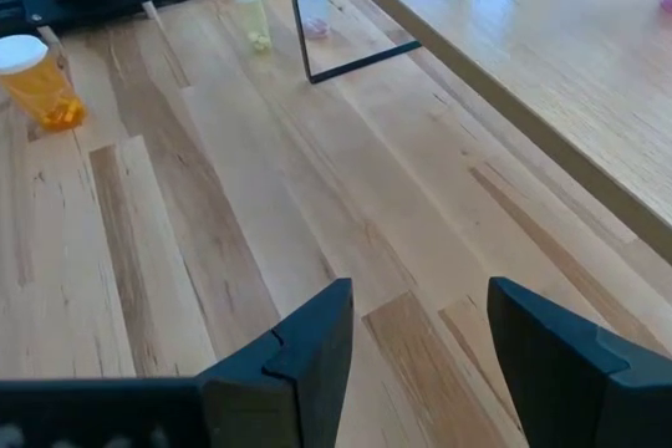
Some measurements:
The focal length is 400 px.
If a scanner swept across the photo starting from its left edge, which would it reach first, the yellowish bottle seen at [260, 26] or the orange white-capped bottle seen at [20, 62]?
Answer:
the orange white-capped bottle
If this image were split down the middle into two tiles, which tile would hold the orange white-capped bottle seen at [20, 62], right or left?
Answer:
left
